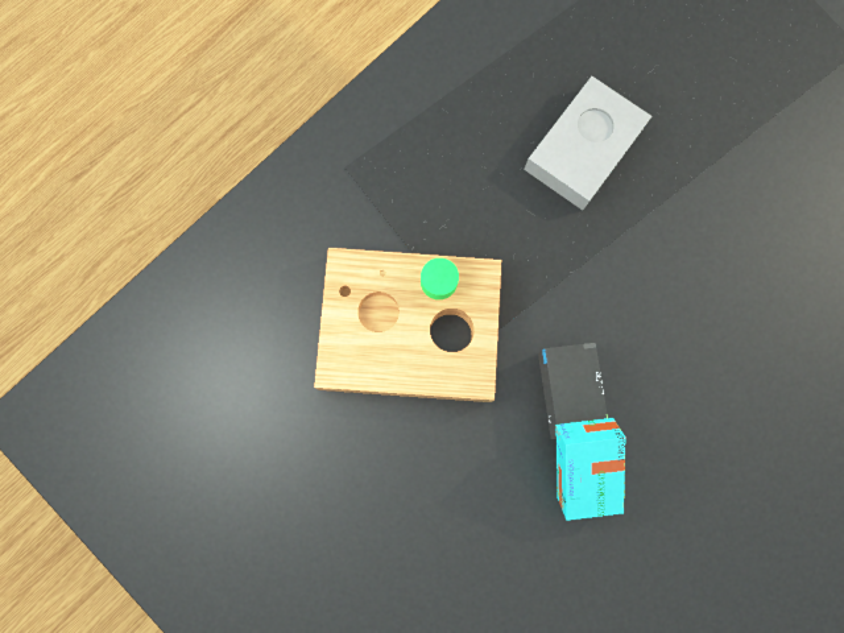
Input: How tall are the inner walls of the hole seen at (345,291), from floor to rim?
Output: Approximately 2 centimeters
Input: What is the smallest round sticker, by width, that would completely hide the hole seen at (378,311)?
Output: Approximately 5 centimeters
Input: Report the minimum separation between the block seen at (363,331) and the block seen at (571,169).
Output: Approximately 12 centimeters
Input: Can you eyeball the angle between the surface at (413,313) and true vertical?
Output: Approximately 90 degrees
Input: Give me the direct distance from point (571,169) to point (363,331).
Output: Approximately 32 centimeters
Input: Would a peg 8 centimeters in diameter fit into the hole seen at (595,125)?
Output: Nope
